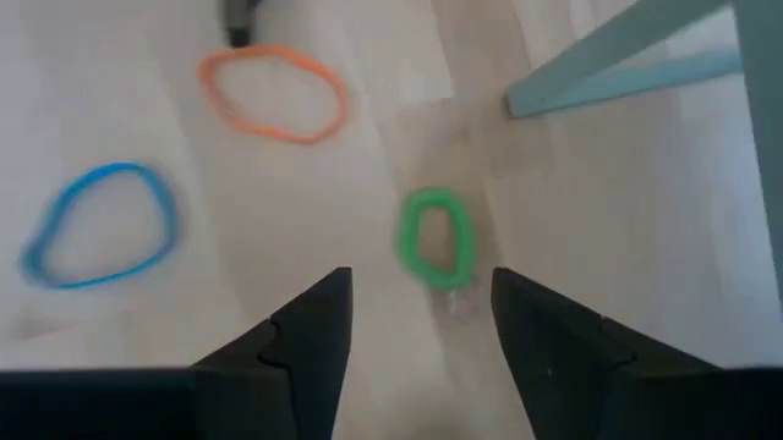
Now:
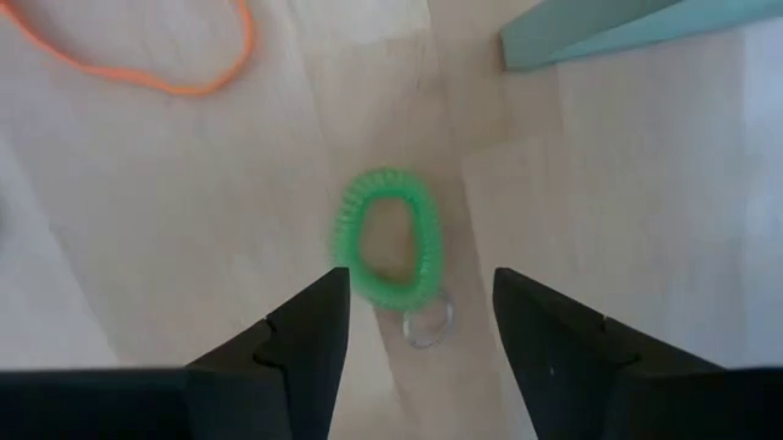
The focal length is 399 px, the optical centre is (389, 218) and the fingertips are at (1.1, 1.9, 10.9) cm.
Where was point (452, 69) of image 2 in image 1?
[472, 121]
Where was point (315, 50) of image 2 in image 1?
[381, 112]
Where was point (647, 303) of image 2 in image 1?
[636, 293]
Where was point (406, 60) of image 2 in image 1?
[441, 117]
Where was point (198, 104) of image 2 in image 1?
[308, 149]
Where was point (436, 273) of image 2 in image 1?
[470, 264]
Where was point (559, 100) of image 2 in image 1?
[551, 139]
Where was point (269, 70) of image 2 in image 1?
[353, 127]
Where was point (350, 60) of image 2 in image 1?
[404, 117]
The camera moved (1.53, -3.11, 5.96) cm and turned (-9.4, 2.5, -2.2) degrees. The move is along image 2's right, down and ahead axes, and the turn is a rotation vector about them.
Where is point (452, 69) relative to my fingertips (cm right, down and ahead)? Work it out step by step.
Same point in image 1: (472, 121)
Lens distortion: small
Without the rotation = (472, 121) rotated by (9.4, -2.5, 2.2) degrees = (463, 52)
Shift in y = 52 - 69 = -17 px
Pixels from centre = 52 - 218 = -166 px
Depth = (focal length · move down - pixels from centre · move ahead) / shift = (399 · (-3.11) - (-166) · 5.96) / (-17) = (-1240.89 - (-989.36)) / (-17) = -251.53 / (-17) = 14.8 cm
Right of the camera = (x - centre x) · depth / focal length = (452 - 389) · 14.8 / 399 = 2.3 cm
Down from the camera = (y - centre y) · depth / focal length = (69 - 218) · 14.8 / 399 = -5.5 cm
From the fingertips = (right, down, depth) - fingertips = (2.3, -5.5, 14.8) - (1.1, 1.9, 10.9) = (1.2, -7.4, 3.9) cm
Would closing now pinch that exact spot? no
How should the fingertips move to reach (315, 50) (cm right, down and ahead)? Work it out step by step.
Same point in image 1: (381, 112)
Lens distortion: small
Without the rotation = (381, 112) rotated by (9.4, -2.5, 2.2) degrees = (368, 37)
Shift in x = 368 - 315 = 53 px
Pixels from centre = 368 - 389 = -21 px
Depth = (focal length · move right - pixels from centre · move ahead) / shift = (399 · 1.53 - (-21) · 5.96) / 53 = (610.47 - (-125.16)) / 53 = 735.63 / 53 = 13.9 cm
Right of the camera = (x - centre x) · depth / focal length = (315 - 389) · 13.9 / 399 = -2.6 cm
Down from the camera = (y - centre y) · depth / focal length = (50 - 218) · 13.9 / 399 = -5.9 cm
From the fingertips = (right, down, depth) - fingertips = (-2.6, -5.9, 13.9) - (1.1, 1.9, 10.9) = (-3.7, -7.8, 3.0) cm
Would closing now pinch that exact spot? no
